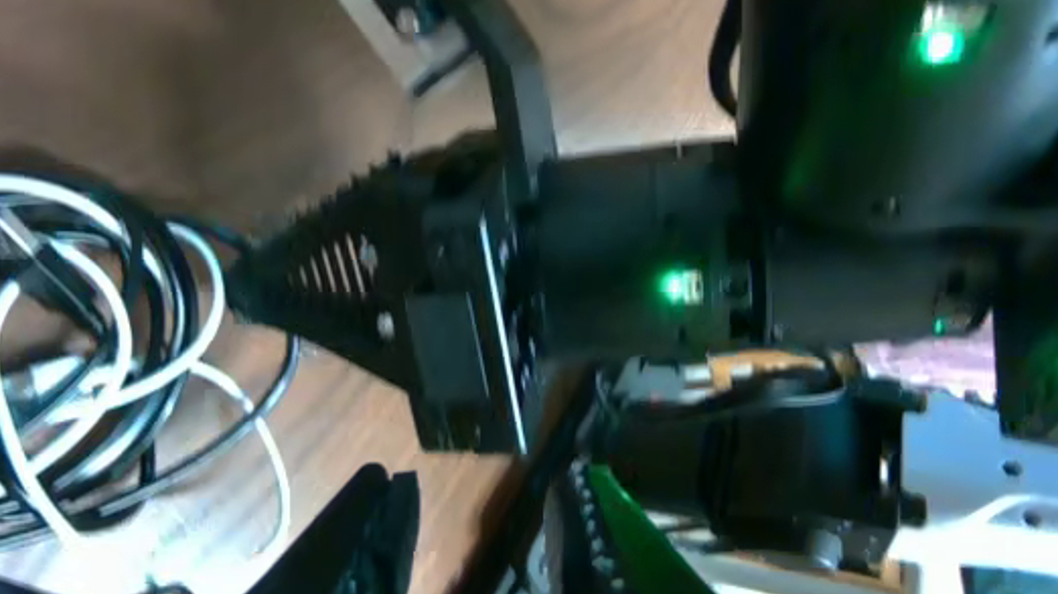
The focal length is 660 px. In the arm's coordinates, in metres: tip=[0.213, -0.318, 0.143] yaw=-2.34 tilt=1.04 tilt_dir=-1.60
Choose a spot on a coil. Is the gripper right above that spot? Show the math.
Coil: pixel (35, 349)
Where the gripper would land: (88, 438)
Offset right in the image: about -0.012 m
Offset up in the image: about 0.024 m
Image right, in the arm's axes = (cos(yaw), sin(yaw)) = (cos(-2.34), sin(-2.34)) = (-0.696, -0.718)
Image up, in the arm's axes = (-sin(yaw), cos(yaw)) = (0.718, -0.696)
Move = offset right * image right + offset up * image up = -0.012 * (-0.696, -0.718) + 0.024 * (0.718, -0.696) = (0.026, -0.008) m
New position = tip + move = (0.213, -0.318) + (0.026, -0.008) = (0.239, -0.326) m
Distance to move = sqrt(0.026^2 + (-0.008)^2) = 0.027 m
Lined up (within 0.02 m)? 0.027 >= 0.02, so no
